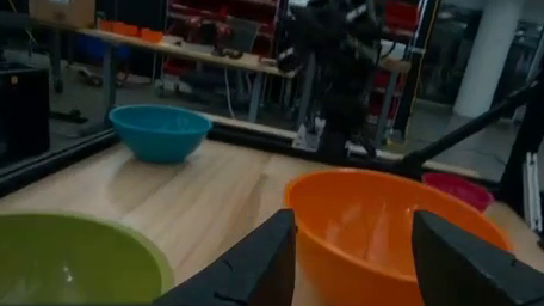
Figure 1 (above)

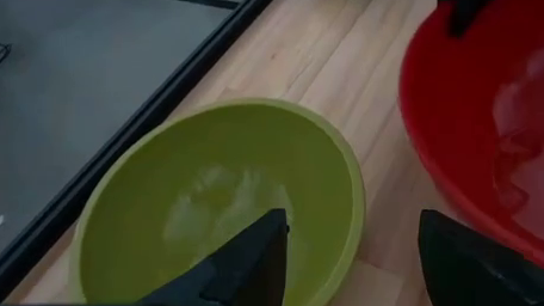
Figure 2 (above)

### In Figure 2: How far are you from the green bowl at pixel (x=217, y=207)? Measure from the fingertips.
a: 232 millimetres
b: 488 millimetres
a

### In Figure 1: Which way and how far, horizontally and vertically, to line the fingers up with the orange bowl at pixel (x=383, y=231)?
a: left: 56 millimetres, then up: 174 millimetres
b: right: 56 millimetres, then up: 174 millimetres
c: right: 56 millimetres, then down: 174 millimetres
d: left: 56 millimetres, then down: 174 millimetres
c

